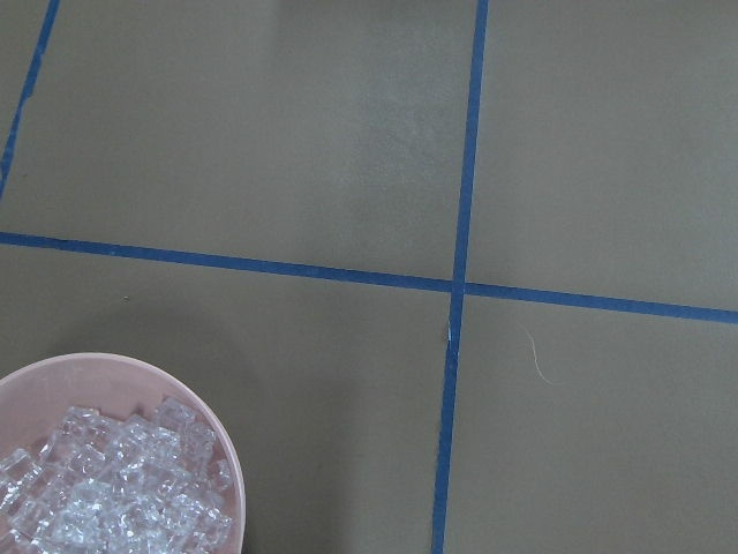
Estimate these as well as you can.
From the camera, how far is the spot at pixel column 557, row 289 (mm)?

Approximately 439 millimetres.

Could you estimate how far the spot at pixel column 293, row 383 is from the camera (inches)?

The spot at pixel column 293, row 383 sits about 16.7 inches away.

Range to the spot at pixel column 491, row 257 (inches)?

Estimated at 17.5 inches.

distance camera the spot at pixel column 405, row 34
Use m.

That's 0.494 metres.

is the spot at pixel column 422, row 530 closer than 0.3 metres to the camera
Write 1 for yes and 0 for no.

0

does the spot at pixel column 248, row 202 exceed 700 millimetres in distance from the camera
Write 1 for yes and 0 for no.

0

